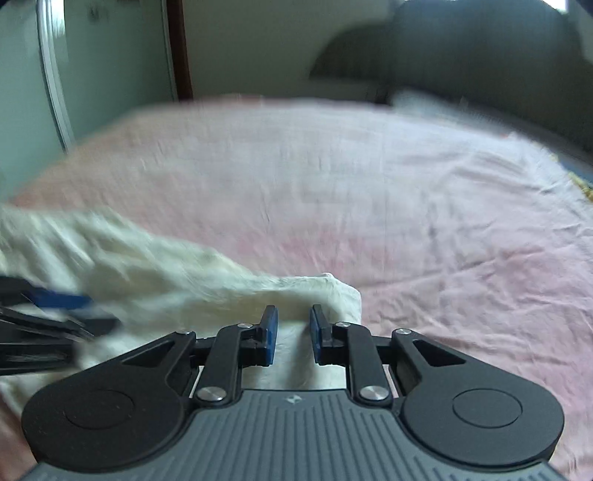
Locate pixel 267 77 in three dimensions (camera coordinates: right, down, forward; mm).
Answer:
(-139, -904, 1248)

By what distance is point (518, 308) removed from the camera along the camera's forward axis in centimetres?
18.6

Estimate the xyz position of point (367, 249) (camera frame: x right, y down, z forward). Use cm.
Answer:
(6.7, 0.0, 24.9)

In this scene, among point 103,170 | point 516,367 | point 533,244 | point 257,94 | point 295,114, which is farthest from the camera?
point 257,94

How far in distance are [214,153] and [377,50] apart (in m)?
1.118

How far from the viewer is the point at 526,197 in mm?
317

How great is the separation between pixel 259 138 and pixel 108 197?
26.9 centimetres

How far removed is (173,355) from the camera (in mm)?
71

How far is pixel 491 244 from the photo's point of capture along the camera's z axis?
9.71 inches

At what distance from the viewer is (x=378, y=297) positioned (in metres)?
0.209

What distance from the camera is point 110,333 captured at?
167mm

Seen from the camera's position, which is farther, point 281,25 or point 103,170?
point 281,25

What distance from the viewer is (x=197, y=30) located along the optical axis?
3.636 feet

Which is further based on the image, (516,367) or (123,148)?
(123,148)

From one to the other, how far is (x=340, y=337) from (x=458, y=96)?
1446 mm

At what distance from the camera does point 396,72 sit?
1.060 meters

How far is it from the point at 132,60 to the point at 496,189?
1.504 metres

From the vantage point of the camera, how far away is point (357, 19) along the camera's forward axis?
0.943 meters

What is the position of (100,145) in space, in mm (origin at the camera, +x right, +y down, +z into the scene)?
(-457, -246, 503)

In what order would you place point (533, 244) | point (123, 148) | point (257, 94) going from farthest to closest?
point (257, 94) → point (123, 148) → point (533, 244)

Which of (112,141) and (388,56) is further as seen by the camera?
(388,56)

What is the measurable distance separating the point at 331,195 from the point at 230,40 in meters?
1.385

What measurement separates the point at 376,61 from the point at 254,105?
84.7 centimetres
